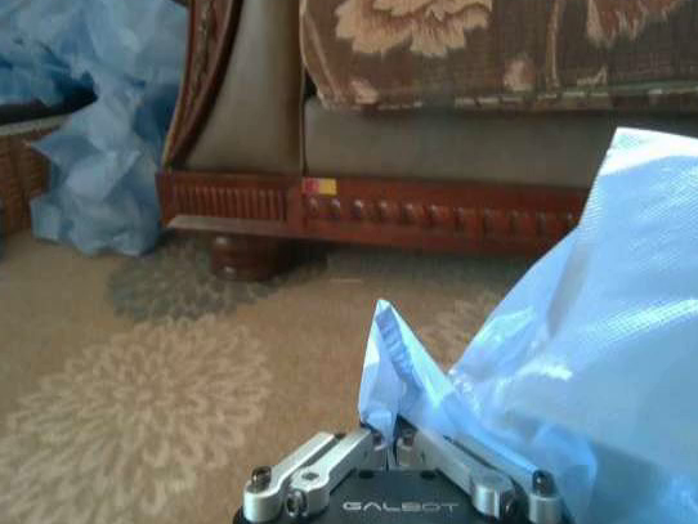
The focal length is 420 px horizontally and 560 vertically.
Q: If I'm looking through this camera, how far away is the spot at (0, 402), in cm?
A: 56.0 cm
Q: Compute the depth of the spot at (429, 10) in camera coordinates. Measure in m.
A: 0.505 m
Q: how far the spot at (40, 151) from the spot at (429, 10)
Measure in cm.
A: 89.5 cm
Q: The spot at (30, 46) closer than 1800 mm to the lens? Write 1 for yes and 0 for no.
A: 1
